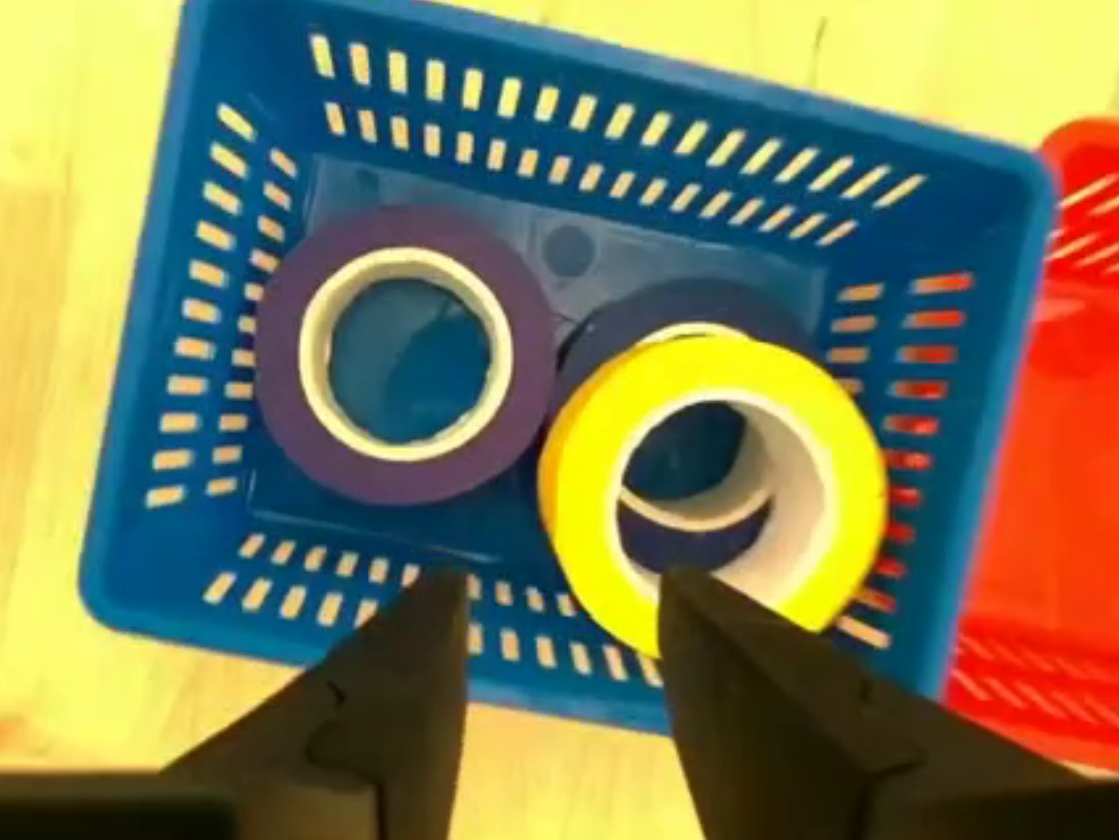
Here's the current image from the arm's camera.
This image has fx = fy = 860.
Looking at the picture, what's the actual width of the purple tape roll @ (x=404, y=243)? Something like 5.8cm.
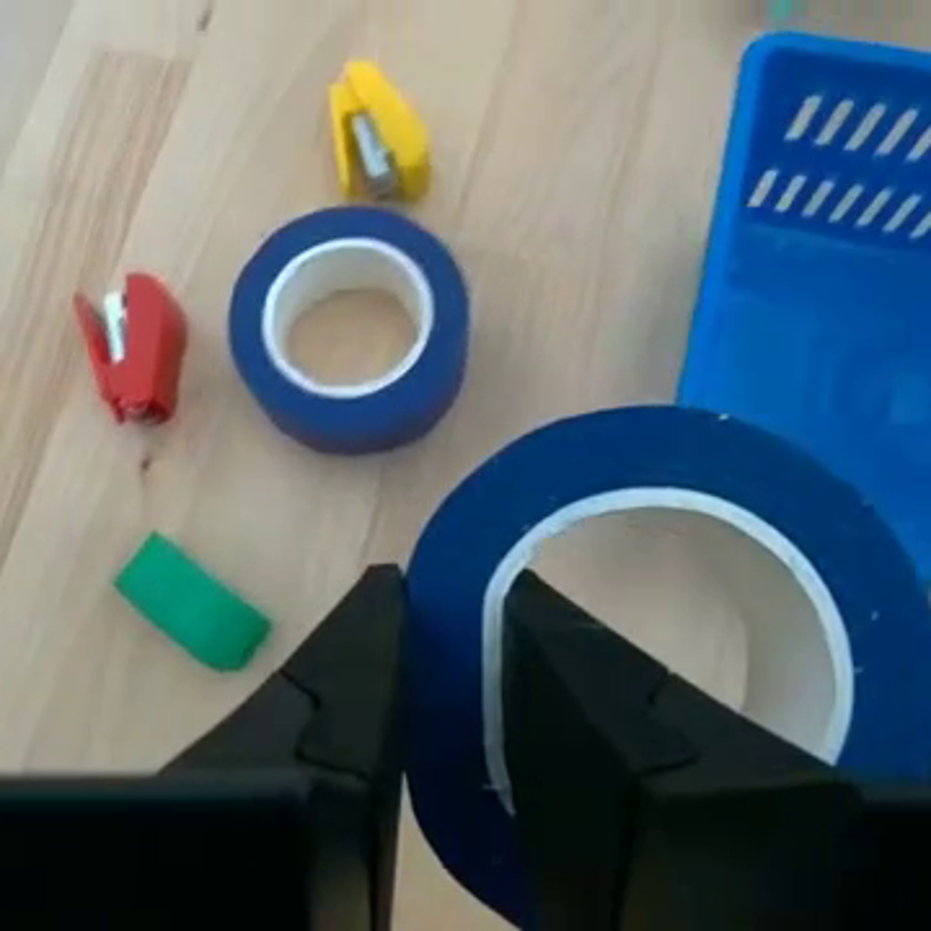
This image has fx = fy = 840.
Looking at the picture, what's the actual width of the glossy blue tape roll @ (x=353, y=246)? Something like 5.9cm.
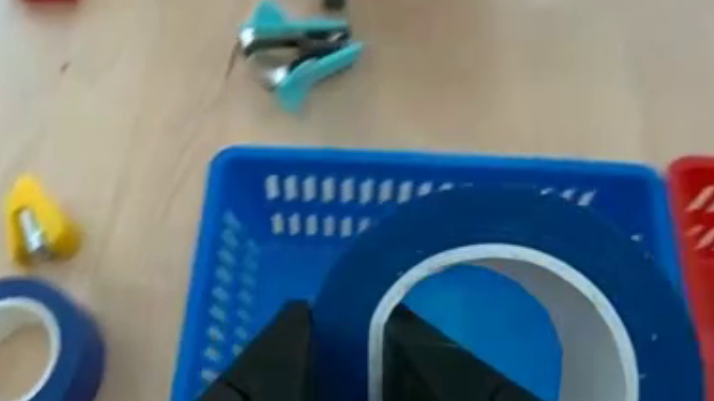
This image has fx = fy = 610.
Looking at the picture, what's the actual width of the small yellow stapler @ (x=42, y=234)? Something like 2.5cm.
